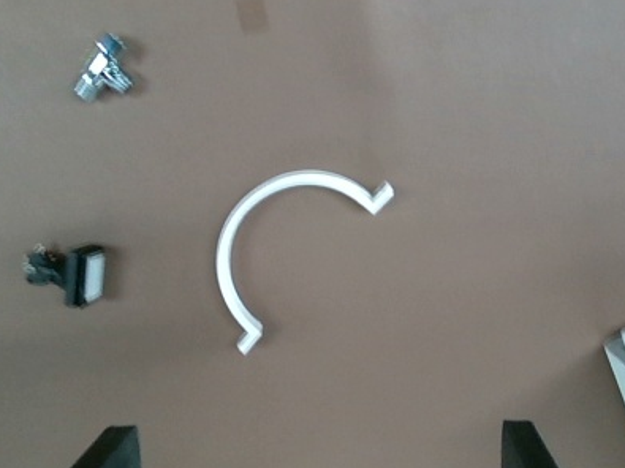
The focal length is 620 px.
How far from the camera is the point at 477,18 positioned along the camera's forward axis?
52.2 centimetres

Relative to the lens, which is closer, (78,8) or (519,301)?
(78,8)

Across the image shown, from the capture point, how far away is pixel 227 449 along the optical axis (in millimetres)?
600

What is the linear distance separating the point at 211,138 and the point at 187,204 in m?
0.063

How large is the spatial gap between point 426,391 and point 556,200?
21.9 cm

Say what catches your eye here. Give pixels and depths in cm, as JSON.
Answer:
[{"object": "curved strip", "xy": [239, 217], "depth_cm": 55.2}]

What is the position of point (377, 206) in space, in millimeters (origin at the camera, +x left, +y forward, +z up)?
(-58, 545, 25)

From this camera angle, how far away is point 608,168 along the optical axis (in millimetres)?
546

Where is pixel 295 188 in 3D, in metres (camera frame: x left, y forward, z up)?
(0.015, 0.552, 0.041)

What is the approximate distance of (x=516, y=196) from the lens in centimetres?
55.1

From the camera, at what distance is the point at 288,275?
0.567m

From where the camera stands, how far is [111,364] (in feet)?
1.916

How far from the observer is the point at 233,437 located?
59.7 cm

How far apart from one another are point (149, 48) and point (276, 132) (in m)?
0.129

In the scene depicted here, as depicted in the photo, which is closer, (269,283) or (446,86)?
(446,86)

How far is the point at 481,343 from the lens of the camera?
1.897 feet

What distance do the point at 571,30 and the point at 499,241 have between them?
0.201 m

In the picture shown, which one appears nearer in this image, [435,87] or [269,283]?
[435,87]
